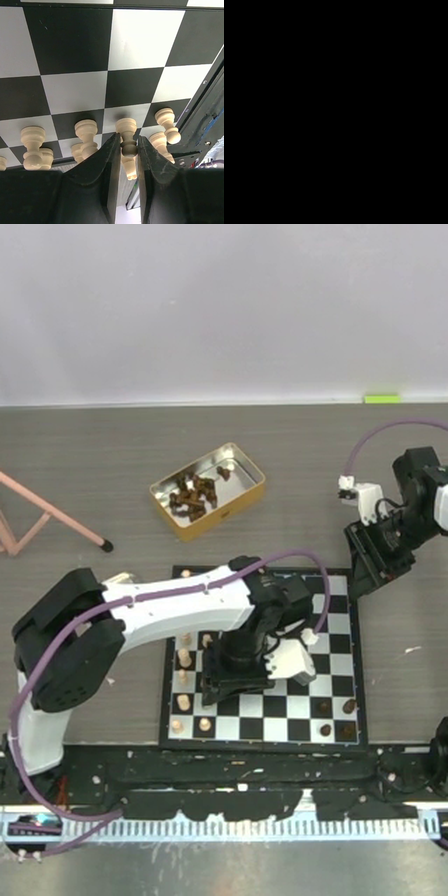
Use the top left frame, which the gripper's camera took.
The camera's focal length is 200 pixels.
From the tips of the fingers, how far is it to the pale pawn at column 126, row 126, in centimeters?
Roughly 1.1 cm.

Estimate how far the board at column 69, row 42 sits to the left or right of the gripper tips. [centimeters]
Left: 2.6 cm.

